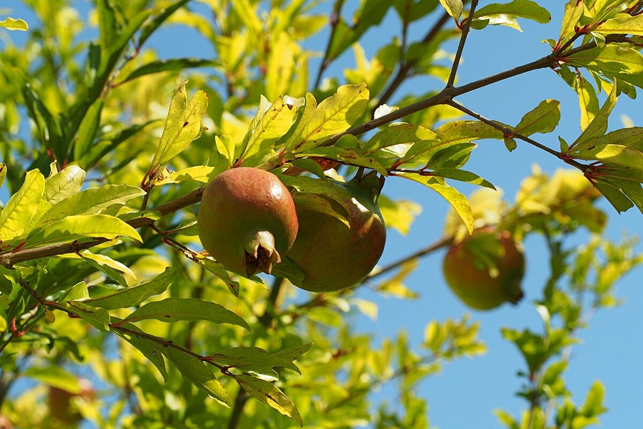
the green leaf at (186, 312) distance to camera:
23.7 in
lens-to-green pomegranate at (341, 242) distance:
23.3 in
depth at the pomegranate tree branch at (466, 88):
22.8 in
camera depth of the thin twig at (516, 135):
23.5 in
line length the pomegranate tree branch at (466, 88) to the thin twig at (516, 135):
1.8 in
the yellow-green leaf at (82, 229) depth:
21.1 in
